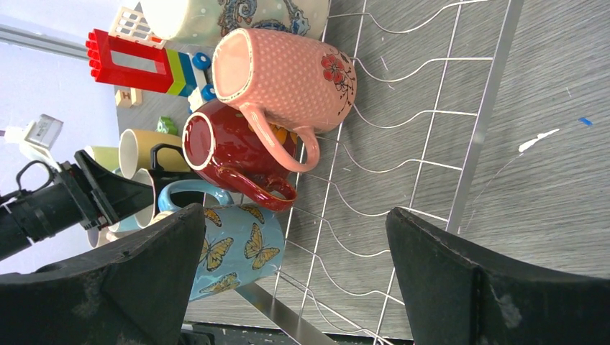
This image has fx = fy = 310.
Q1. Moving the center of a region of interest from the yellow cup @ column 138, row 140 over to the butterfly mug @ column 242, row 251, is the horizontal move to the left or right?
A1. right

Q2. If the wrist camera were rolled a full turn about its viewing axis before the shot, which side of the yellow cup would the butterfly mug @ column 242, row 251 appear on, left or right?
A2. right

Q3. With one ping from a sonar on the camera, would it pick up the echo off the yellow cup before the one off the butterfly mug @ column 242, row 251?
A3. no

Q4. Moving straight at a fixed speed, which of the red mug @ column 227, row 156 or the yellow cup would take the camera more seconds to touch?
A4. the yellow cup

